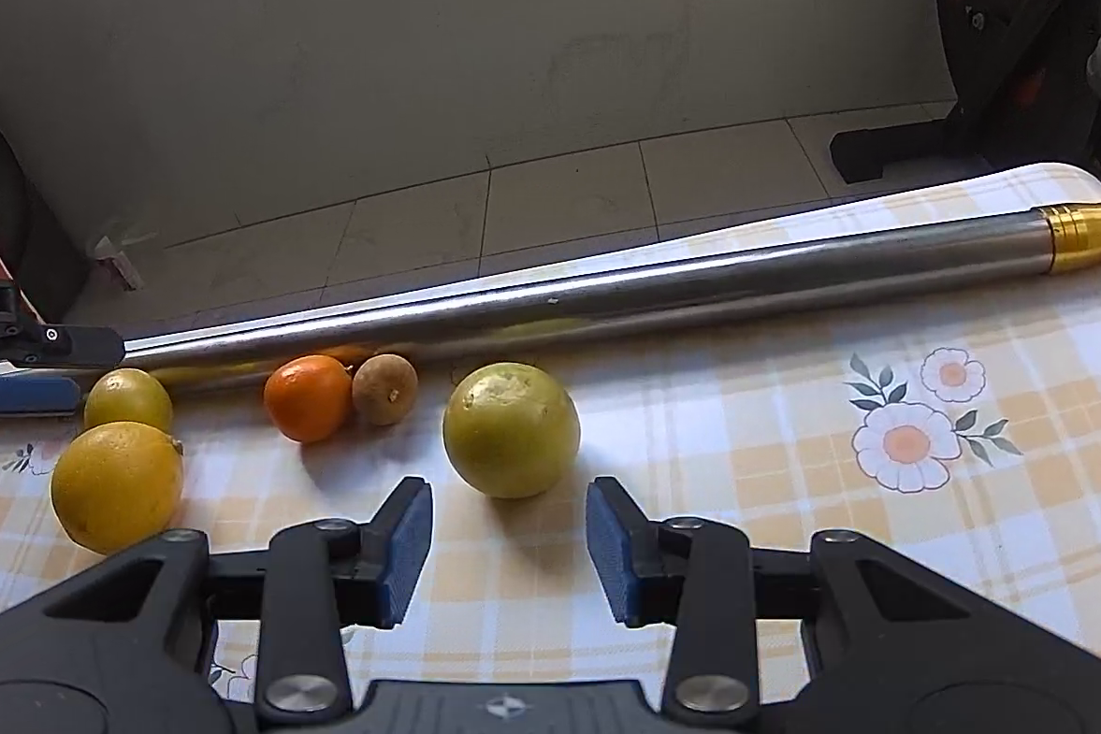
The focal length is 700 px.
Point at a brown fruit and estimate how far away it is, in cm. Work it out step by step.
Position in the image: (385, 389)
Opposite edges: (384, 353), (384, 426)
Size in pixels = 426 - 353 = 73 px
True size ~ 3.0 cm
Depth = focal length * true size / size in pixels = 700 * 3.0 / 73 = 28.8 cm
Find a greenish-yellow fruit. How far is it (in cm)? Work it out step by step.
Position in the image: (512, 429)
Opposite edges: (441, 431), (580, 431)
Size in pixels = 580 - 441 = 139 px
True size ~ 4.7 cm
Depth = focal length * true size / size in pixels = 700 * 4.7 / 139 = 23.7 cm
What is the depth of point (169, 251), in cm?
154.4
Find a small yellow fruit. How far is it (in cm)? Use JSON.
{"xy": [130, 400], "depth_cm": 29.1}
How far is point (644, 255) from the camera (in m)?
0.339
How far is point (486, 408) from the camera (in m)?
0.229
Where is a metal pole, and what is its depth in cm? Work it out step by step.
Position in the image: (605, 302)
Opposite edges: (691, 258), (700, 323)
Size in pixels = sqrt((700 - 691)**2 + (323 - 258)**2) = 66 px
True size ~ 2.6 cm
Depth = focal length * true size / size in pixels = 700 * 2.6 / 66 = 27.6 cm
